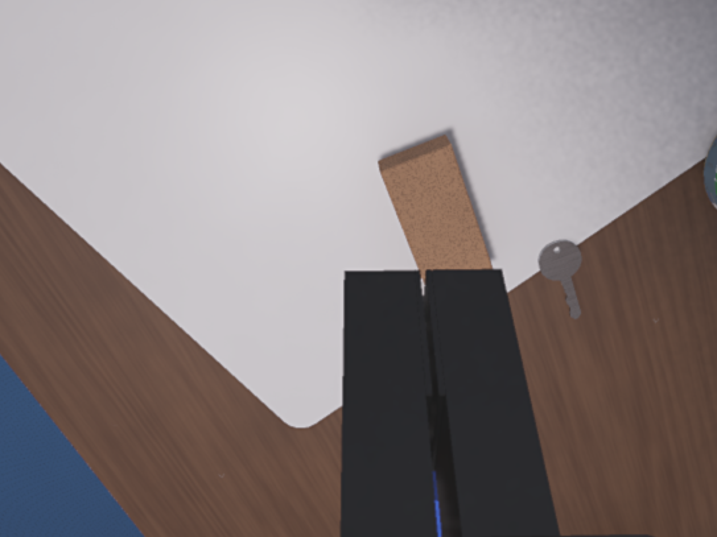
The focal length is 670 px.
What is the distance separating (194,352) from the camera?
1.423 ft

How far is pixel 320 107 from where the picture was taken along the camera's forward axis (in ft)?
1.207

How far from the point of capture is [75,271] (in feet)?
1.333

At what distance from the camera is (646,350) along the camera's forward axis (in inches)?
17.50

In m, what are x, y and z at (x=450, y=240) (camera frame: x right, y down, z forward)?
(0.052, -0.016, 0.380)

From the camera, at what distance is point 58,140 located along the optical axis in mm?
371

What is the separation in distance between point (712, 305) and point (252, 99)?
0.314 m

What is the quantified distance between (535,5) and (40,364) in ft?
1.197

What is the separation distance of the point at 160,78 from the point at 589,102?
232 mm

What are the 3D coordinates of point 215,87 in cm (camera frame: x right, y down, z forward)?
(-7.6, -9.6, 36.2)

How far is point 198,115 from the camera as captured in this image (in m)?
0.368

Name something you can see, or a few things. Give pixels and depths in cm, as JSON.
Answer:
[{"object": "key", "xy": [561, 268], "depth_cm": 41.1}, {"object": "box", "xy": [435, 207], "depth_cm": 37.1}]

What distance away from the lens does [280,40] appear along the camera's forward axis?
0.352 metres

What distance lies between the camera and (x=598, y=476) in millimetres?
491
